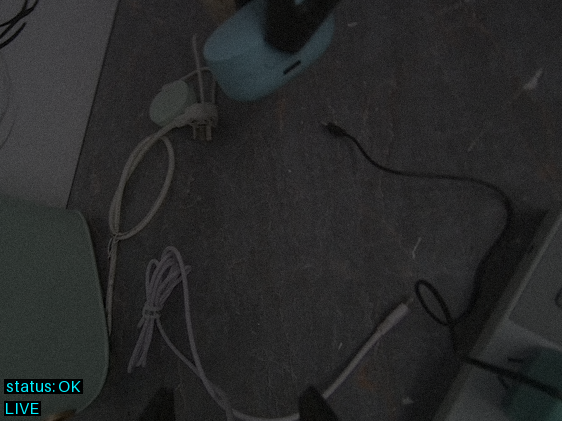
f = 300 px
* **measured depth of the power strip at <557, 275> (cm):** 19
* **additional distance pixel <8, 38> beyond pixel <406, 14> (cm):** 8
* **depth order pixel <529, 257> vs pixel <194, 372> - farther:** pixel <194, 372>
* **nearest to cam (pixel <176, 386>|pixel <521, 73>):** pixel <521, 73>
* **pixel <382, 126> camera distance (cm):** 28
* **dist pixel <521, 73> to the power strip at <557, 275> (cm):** 14
